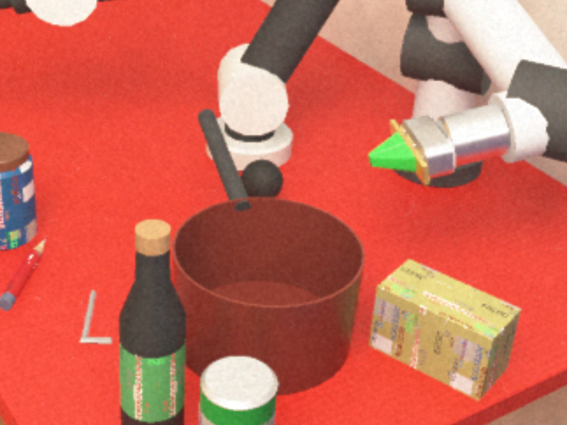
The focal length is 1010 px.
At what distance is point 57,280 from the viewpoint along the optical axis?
116.3 cm

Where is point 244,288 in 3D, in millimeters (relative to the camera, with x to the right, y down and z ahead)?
(-45, 88, 1166)

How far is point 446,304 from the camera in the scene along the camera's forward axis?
3.404ft

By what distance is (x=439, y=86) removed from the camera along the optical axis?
1350 millimetres

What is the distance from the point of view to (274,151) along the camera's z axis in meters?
1.394

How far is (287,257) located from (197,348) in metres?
0.187

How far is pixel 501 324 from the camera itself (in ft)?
3.334

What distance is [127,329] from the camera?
87.8cm

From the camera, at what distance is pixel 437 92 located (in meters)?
1.355

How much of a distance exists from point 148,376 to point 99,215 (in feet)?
1.408

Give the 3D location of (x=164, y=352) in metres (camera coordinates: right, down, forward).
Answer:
(-0.104, 0.122, 0.885)

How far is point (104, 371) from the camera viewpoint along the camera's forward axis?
1038mm

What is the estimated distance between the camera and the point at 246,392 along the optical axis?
2.779 ft

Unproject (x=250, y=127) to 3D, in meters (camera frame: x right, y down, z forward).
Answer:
(-0.045, -0.116, 1.372)
